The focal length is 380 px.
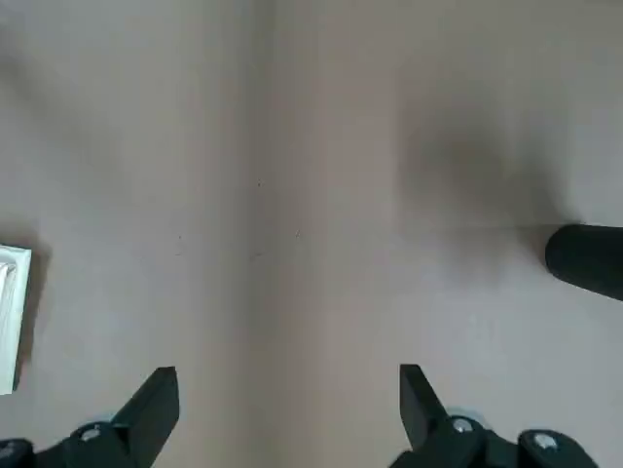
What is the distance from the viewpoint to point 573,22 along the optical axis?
1.899ft

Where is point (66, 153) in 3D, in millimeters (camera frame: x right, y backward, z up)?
(-395, -600, 132)

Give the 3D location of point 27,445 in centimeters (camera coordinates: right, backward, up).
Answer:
(-8.2, -10.8, -6.0)

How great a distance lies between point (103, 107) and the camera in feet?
1.948

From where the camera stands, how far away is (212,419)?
0.636m

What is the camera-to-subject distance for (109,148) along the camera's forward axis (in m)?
0.599

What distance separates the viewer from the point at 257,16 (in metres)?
0.581

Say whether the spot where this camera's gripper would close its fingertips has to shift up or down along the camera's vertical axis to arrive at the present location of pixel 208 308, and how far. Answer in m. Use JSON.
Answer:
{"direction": "down", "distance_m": 0.065}

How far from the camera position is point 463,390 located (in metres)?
0.629

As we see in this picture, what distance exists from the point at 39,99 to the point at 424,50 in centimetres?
61.3

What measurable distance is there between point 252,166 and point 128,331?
1.121 feet

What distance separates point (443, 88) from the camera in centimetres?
58.8

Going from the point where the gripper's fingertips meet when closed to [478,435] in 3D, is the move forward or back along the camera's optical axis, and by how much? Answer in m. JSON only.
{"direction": "back", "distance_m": 0.064}

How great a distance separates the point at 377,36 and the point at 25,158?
1.941ft

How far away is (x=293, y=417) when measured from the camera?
0.635 meters

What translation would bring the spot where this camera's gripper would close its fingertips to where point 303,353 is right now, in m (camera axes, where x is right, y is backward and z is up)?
(-0.007, -0.470, -0.141)

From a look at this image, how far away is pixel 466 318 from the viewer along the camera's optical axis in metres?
0.619

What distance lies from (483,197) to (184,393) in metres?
0.590

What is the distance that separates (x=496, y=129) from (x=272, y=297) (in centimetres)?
44.9

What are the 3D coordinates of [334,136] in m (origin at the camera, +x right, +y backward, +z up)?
(0.034, -0.596, 0.156)

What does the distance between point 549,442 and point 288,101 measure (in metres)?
0.574

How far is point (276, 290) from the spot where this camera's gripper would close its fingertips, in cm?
46.5
